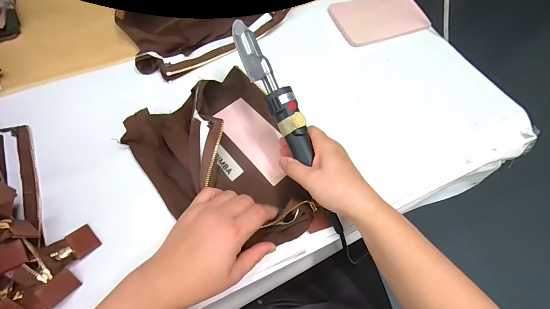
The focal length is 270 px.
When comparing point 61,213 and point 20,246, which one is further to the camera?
point 61,213

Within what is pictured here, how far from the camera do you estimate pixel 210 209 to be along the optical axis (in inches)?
11.08

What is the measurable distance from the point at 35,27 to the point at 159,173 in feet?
1.326

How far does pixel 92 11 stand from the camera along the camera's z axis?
1.707ft

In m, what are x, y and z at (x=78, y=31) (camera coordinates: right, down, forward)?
(-0.359, -0.225, 0.497)

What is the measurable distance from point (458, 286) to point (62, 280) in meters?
0.419

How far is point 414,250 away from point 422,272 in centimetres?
2.0

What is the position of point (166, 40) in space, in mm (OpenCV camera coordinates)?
(-182, -192, 456)

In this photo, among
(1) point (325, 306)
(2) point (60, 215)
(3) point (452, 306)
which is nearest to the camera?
(3) point (452, 306)

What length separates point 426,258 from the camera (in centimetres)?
26.9

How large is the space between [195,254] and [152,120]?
0.204 meters

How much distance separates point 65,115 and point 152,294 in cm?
33.3

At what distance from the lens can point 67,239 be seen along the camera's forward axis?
1.070 ft

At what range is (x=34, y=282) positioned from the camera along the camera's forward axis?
0.295 meters

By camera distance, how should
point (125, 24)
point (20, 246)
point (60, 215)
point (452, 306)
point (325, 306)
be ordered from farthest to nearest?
point (125, 24), point (325, 306), point (60, 215), point (20, 246), point (452, 306)

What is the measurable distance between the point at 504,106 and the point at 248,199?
0.457 meters

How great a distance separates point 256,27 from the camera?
49.4 centimetres

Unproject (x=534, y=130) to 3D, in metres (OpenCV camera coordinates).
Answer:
(0.423, -0.039, 0.442)

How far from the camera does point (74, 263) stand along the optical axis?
1.055 feet

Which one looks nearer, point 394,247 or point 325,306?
point 394,247

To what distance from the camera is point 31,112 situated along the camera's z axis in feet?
1.341

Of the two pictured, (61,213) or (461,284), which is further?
(61,213)

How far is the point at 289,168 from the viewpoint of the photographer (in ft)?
1.085
